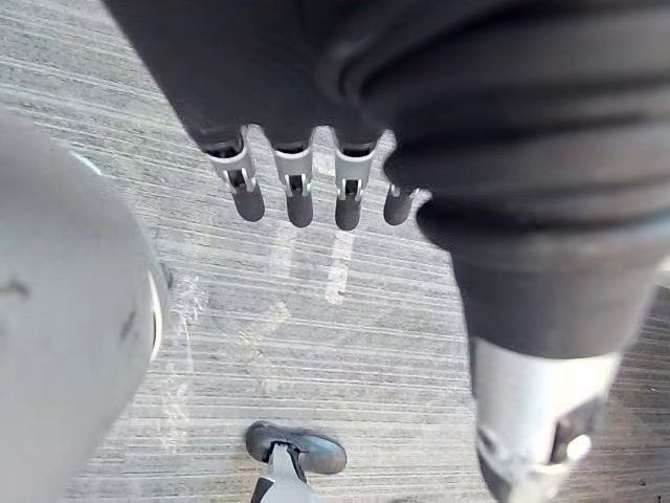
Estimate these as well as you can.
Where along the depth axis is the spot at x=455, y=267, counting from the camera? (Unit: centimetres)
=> 7.0 centimetres
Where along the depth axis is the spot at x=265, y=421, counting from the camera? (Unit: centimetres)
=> 59.7 centimetres
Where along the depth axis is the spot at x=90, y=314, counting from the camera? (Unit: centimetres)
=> 15.9 centimetres
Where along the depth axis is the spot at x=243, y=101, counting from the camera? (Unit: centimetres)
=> 6.7 centimetres
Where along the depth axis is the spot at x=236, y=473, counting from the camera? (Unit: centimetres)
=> 57.7 centimetres
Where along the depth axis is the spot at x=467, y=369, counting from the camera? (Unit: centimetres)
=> 73.7 centimetres
